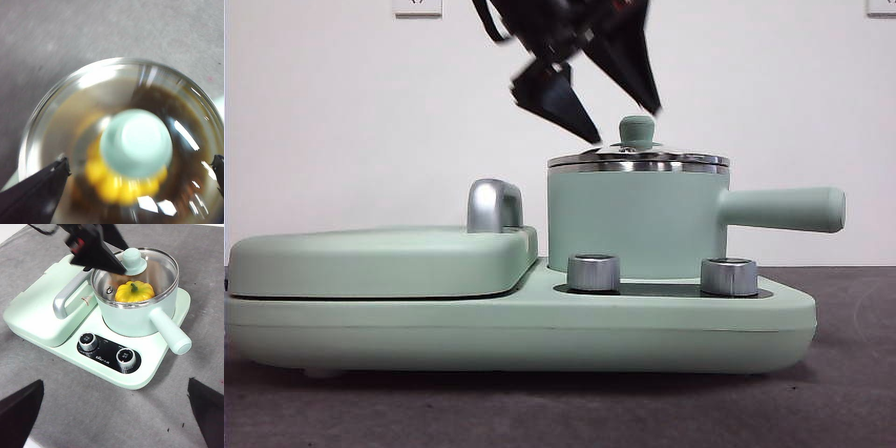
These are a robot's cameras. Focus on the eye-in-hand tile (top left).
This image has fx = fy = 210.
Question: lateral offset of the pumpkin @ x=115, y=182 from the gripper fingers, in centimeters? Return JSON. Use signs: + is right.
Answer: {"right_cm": -2.0}

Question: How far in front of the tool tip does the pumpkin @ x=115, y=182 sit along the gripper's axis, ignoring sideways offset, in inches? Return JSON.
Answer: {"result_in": 0.9}

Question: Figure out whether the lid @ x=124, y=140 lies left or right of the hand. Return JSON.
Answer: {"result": "left"}

